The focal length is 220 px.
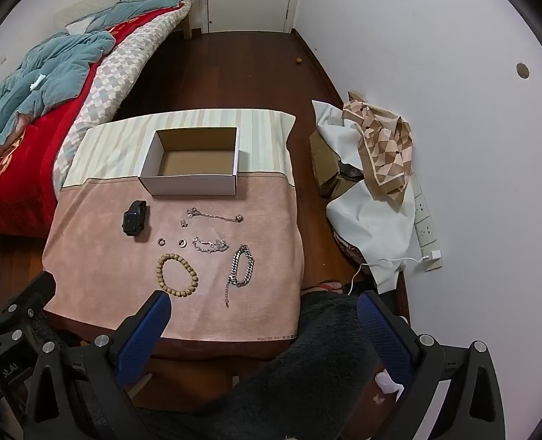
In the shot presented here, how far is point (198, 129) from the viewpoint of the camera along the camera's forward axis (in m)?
0.41

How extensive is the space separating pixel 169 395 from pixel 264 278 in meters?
0.70

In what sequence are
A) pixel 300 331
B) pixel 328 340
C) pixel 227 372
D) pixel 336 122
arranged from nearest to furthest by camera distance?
pixel 328 340, pixel 300 331, pixel 227 372, pixel 336 122

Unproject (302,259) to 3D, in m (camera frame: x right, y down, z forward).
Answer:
(0.060, 0.076, 0.424)

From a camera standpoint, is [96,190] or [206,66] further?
[206,66]

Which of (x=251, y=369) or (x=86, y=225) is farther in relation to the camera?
(x=251, y=369)

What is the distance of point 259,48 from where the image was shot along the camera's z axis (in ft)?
4.98

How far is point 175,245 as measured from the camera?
0.38 metres

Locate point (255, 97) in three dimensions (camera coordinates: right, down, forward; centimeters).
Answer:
(-9.2, -74.8, 121.3)

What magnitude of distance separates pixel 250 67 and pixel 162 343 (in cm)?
170.2

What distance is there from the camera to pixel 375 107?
80.2 centimetres

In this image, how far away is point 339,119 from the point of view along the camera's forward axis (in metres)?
0.90

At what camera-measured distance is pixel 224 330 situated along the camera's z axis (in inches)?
13.08

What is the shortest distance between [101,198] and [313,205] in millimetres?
797

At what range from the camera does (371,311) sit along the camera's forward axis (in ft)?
0.30

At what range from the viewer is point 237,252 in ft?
1.26

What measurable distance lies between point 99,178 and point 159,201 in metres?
0.19

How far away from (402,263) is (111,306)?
35.33 inches

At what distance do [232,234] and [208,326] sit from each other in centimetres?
16.9

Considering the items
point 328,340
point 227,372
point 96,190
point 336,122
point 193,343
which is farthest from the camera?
point 336,122

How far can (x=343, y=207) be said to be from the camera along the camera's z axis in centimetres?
82.2

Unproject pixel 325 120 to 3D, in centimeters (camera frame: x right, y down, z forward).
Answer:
(23.7, -43.4, 88.5)
